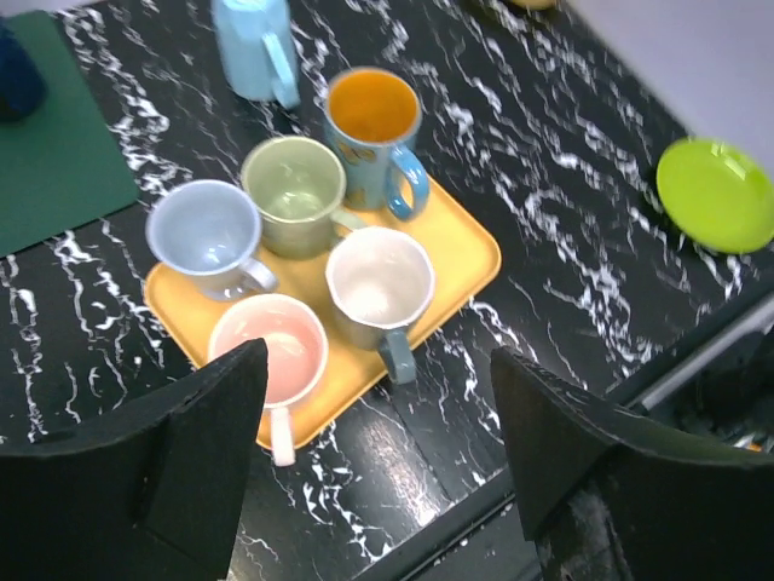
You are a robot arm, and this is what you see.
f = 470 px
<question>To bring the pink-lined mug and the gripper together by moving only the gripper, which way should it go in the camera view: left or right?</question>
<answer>Left.</answer>
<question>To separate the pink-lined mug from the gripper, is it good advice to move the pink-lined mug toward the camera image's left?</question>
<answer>Yes.</answer>
